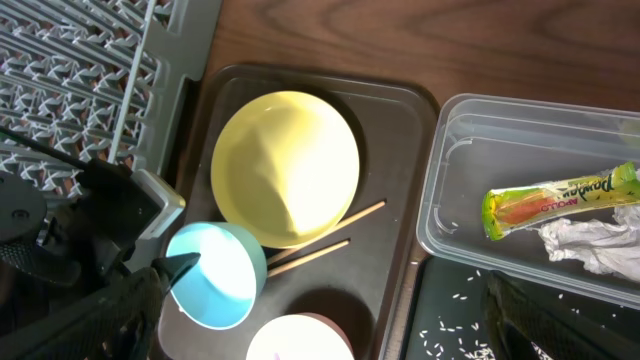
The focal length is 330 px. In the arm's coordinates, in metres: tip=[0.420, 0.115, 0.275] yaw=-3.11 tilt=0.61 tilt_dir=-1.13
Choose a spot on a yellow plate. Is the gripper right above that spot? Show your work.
Yellow plate: pixel (285, 164)
Where the gripper would land: (384, 240)
Gap right in the image: about -0.118 m
Gap up in the image: about 0.090 m
Image right, in the arm's axes = (cos(yaw), sin(yaw)) = (cos(-3.11), sin(-3.11)) = (-1.000, -0.032)
Image up, in the arm's axes = (-sin(yaw), cos(yaw)) = (0.032, -1.000)
Move = gap right * image right + gap up * image up = -0.118 * (-1.000, -0.032) + 0.090 * (0.032, -1.000) = (0.121, -0.086) m
Target = tip + move = (0.420, 0.115) + (0.121, -0.086) = (0.541, 0.029) m
Distance to move = sqrt(0.121^2 + (-0.086)^2) = 0.148 m
Lined up (within 0.02 m)? 0.148 >= 0.02, so no
